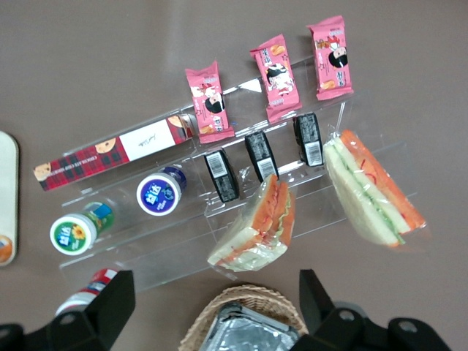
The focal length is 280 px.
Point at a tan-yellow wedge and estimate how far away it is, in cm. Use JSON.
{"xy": [255, 230], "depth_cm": 28.8}
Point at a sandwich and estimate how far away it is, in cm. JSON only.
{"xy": [373, 192], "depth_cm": 31.6}
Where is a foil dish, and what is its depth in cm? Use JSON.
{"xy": [252, 333], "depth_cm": 50.2}
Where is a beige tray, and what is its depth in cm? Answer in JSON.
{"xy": [6, 186], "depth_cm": 53.7}
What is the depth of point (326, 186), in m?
0.536
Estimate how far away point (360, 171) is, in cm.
33.0
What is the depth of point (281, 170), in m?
0.523
